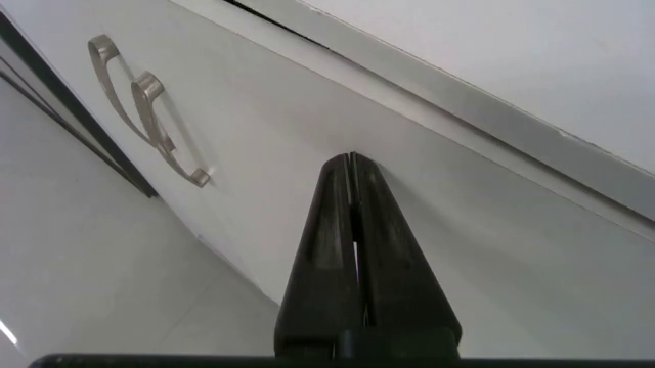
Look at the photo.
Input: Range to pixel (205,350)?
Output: Roughly 30.9 in from the viewpoint.
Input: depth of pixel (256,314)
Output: Close to 32.1 in.
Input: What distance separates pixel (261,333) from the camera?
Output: It's 31.3 in away.
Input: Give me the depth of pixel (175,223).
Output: Somewhere near 36.9 in.
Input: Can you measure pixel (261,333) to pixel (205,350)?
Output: It's about 5.3 in.
